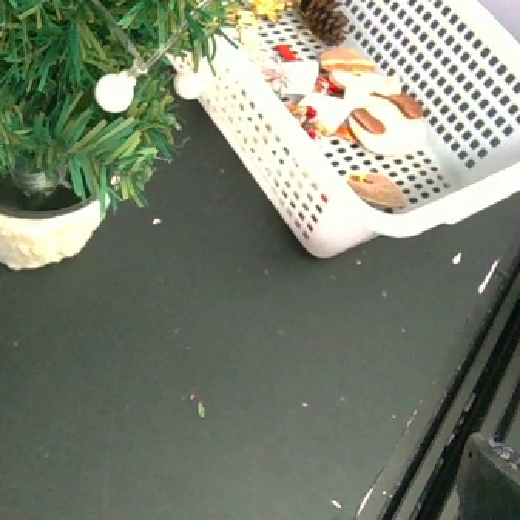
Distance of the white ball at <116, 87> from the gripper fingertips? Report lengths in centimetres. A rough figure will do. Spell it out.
Eighteen centimetres.
